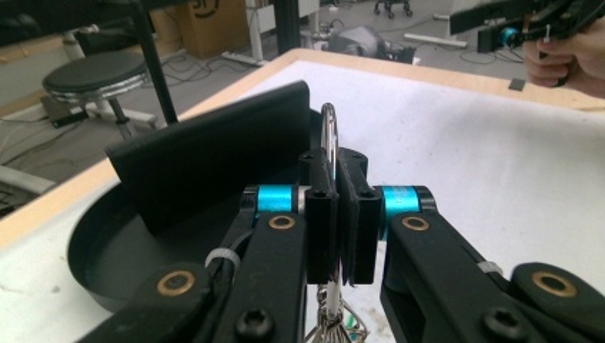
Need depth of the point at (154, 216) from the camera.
Approximately 0.280 metres.
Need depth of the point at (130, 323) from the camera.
Approximately 0.047 metres.
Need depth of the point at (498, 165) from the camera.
Approximately 0.342 metres.
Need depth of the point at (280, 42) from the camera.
Approximately 1.374 metres.
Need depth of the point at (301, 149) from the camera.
Approximately 0.353 metres.
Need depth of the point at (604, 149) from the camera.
Approximately 0.353 metres.
